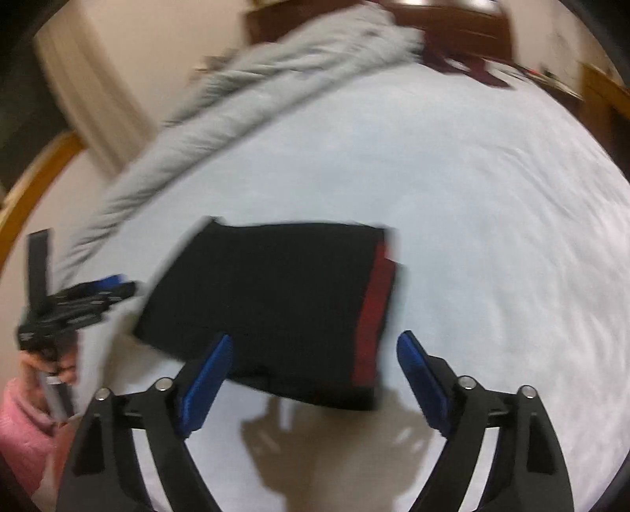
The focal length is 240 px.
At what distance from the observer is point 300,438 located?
16.8 centimetres

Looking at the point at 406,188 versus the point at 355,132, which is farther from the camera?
the point at 355,132

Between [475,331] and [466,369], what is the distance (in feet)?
0.122

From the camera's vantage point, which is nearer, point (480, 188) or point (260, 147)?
point (480, 188)

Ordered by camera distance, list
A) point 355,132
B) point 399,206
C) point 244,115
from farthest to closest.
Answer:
point 244,115 > point 355,132 > point 399,206

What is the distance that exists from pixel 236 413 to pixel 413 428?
0.523 ft

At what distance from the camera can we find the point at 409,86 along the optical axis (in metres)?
0.493

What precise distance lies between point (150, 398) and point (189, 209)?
0.431m

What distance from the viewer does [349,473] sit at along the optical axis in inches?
5.58

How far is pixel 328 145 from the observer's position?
0.380 m

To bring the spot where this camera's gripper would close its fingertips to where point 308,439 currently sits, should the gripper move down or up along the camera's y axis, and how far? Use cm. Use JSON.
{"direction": "down", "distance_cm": 10.9}

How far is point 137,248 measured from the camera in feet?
1.317

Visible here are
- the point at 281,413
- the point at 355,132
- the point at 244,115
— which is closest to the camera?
the point at 281,413

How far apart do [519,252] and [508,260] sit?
1.5cm

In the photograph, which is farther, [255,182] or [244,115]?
[244,115]

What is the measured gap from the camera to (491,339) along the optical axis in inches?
6.63

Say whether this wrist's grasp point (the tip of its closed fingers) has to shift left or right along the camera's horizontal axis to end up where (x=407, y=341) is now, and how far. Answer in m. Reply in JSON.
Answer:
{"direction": "right", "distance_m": 0.040}

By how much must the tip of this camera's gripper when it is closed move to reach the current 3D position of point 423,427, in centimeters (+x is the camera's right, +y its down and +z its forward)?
(8.6, 9.3, 2.1)

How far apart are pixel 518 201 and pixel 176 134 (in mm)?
782

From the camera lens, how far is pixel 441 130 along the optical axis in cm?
33.8

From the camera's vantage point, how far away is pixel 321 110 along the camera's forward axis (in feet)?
1.591

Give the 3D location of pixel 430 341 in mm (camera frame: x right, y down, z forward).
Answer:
(101, 65, 190)

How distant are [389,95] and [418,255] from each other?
1.591 ft

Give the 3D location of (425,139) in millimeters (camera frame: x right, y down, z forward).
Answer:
(181, -210, 329)

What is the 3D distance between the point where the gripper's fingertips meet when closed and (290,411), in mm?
108

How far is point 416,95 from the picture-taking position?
1.475 ft

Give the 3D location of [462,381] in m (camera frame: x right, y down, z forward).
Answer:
(0.052, 0.041, 0.068)
